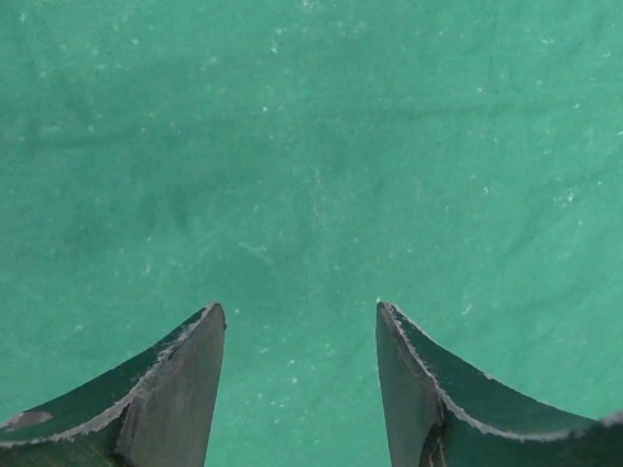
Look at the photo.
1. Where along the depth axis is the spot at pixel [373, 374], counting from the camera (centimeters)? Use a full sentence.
Along the camera's viewing axis, the spot at pixel [373, 374] is 27.4 cm out.
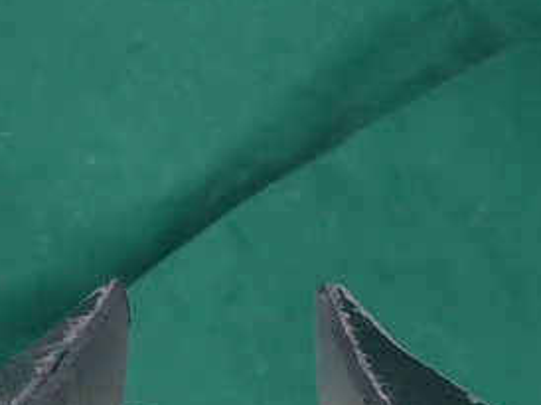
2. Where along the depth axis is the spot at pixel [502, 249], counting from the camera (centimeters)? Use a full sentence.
Along the camera's viewing axis, the spot at pixel [502, 249] is 37.7 cm out.
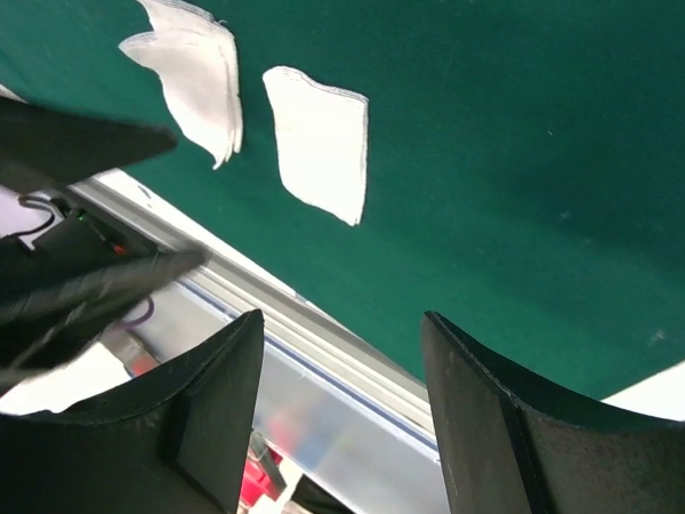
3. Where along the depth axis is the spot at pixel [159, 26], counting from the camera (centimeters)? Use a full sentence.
Along the camera's viewing axis, the spot at pixel [159, 26] is 20.5 cm out.
